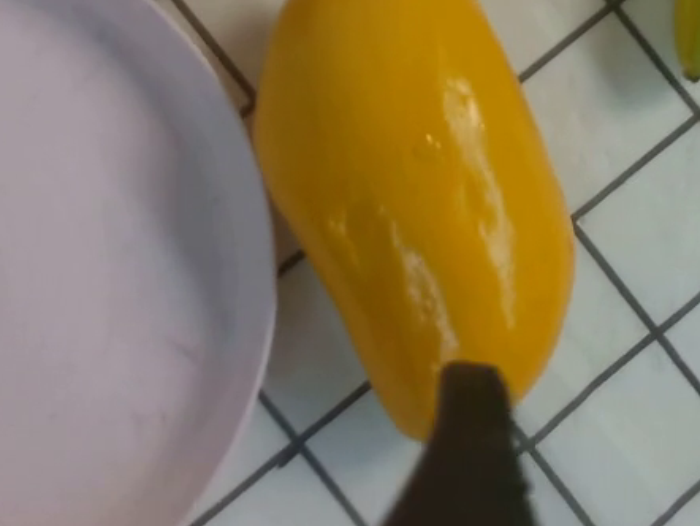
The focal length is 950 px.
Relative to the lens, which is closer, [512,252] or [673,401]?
[512,252]

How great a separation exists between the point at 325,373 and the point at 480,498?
17.6cm

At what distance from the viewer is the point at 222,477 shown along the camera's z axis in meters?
0.255

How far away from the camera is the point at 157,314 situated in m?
0.251

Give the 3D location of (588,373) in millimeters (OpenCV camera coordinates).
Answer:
(64, 29, 257)

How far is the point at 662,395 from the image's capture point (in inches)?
10.15

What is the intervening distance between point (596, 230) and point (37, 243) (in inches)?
5.79

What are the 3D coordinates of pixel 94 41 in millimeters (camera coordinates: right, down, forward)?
(-66, -57, 247)

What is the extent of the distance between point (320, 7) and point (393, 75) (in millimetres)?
23

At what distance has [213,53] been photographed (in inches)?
9.84

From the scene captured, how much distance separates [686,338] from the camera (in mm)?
258

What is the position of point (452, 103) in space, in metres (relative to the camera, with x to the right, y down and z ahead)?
(0.021, -0.033, 0.198)

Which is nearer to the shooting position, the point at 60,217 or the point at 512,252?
the point at 512,252

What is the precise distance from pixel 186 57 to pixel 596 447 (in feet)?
0.488

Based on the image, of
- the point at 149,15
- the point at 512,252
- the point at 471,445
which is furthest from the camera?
the point at 149,15

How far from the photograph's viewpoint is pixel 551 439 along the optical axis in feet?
0.842

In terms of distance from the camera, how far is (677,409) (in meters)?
0.259

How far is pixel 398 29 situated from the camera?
7.81 inches

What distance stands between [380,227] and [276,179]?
0.029 m

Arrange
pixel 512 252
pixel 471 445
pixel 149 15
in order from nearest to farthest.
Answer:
pixel 471 445
pixel 512 252
pixel 149 15

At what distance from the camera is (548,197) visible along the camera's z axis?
209 millimetres

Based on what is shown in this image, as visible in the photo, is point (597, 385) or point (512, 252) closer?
point (512, 252)

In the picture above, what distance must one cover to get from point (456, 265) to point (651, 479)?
0.102 m
